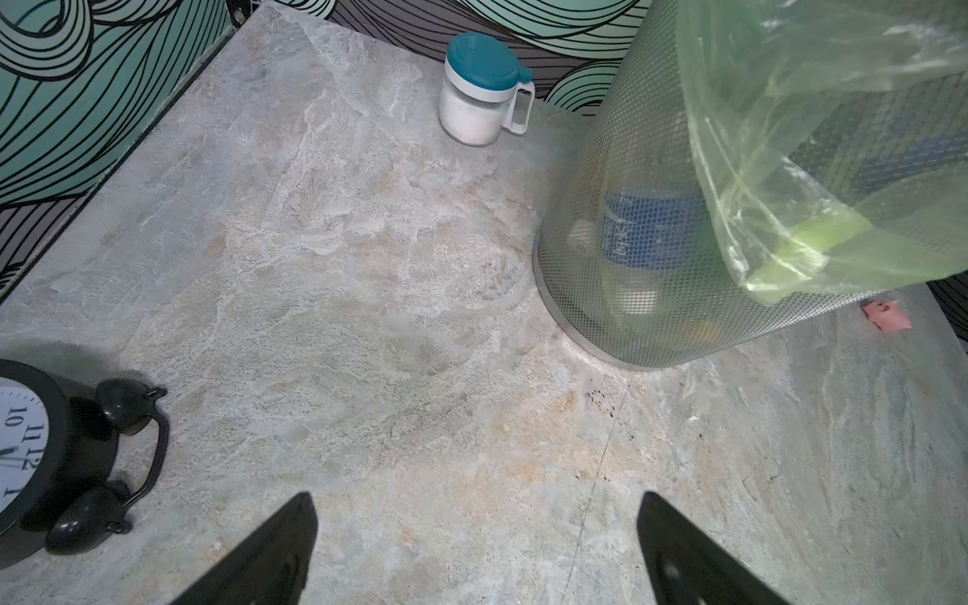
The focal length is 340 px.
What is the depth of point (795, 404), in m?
0.390
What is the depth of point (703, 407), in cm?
35.5
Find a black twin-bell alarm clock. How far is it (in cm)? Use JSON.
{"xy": [78, 522], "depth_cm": 18.9}
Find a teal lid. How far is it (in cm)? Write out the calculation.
Location: (482, 59)
Edge pixels: (451, 41), (517, 82)
Apparent span = sqrt((517 - 451)^2 + (82 - 41)^2) = 78 px
True span: about 8.4 cm
Distance = focal length * true span / apparent span = 340 * 8.4 / 78 = 36.6 cm
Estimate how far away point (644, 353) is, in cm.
31.0
